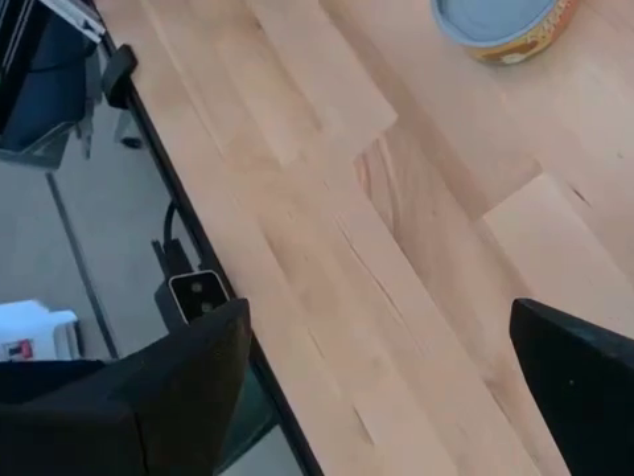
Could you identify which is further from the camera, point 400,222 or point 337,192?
point 337,192

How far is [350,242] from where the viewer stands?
0.938 ft

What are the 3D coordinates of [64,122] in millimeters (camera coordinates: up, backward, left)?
(336, -1289, 731)

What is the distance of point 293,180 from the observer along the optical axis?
1.026 ft

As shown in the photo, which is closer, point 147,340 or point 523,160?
point 523,160

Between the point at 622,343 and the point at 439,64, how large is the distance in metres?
0.205

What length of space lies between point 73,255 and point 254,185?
239.8 centimetres

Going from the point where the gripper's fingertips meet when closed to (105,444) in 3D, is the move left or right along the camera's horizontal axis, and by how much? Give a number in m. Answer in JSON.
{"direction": "left", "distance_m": 0.044}

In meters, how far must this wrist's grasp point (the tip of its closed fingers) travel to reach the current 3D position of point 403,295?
0.161

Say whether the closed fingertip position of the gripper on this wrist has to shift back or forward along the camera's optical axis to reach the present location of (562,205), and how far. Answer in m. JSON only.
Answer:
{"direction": "forward", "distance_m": 0.098}

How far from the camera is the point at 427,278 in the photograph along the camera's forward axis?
253 mm

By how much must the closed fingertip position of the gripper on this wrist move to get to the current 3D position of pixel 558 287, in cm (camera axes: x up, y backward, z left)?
(-0.6, -10.2, -10.5)

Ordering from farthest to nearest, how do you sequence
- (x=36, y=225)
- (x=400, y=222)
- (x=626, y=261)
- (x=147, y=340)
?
(x=36, y=225), (x=147, y=340), (x=400, y=222), (x=626, y=261)

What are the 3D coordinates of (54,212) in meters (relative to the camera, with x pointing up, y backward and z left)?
(0.144, -2.477, 1.455)

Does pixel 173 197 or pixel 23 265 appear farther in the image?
pixel 23 265

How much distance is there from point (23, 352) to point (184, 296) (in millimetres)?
2358

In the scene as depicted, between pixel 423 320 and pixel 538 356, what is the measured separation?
0.551 ft

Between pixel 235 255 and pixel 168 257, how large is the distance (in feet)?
0.175

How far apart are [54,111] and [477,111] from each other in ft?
4.439

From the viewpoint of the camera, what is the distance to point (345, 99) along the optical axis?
28.2cm

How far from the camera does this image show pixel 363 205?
0.278 meters

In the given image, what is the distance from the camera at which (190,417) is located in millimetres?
76

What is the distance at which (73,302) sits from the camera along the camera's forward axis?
241.1 centimetres

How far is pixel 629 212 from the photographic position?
18.9cm

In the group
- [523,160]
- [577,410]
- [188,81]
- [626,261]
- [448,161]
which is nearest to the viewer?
[577,410]

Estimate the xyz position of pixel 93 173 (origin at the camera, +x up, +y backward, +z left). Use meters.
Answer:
(0.318, -2.195, 1.104)

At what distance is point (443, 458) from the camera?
0.254 meters
